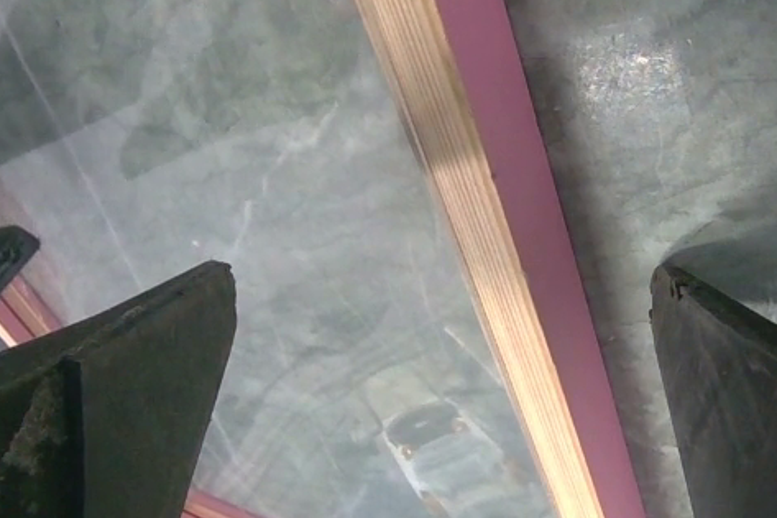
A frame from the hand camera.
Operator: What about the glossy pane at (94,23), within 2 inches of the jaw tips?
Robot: No.
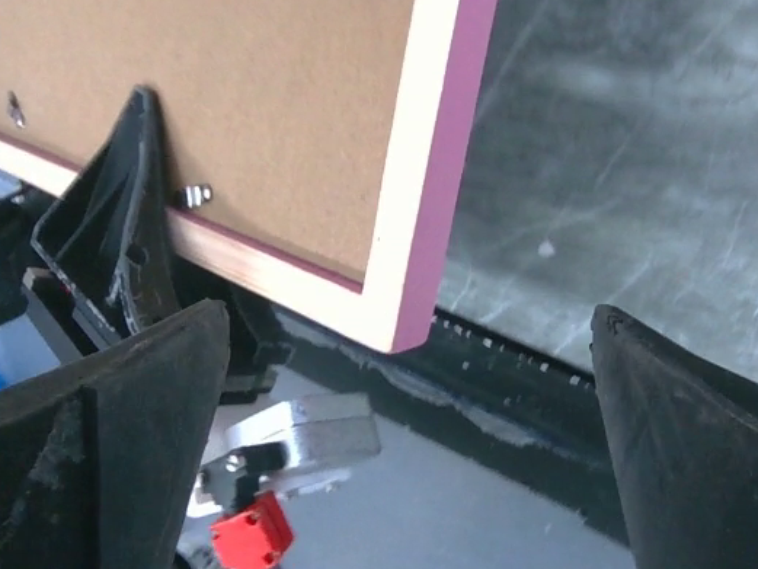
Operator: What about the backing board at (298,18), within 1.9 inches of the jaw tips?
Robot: No.
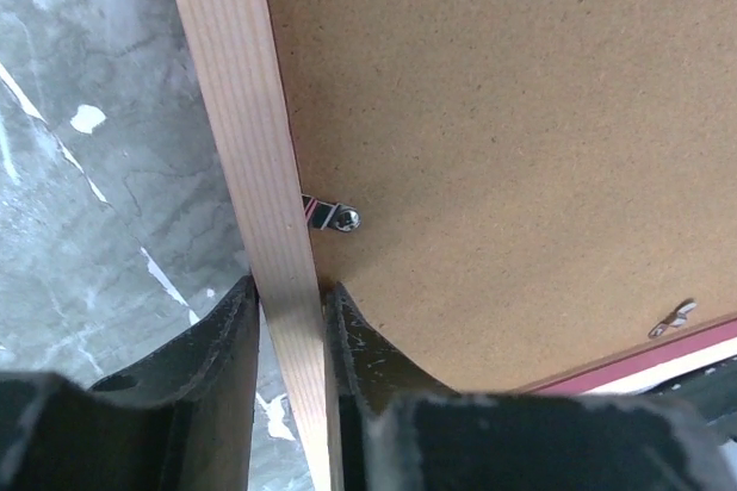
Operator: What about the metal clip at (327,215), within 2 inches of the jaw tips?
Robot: Yes.
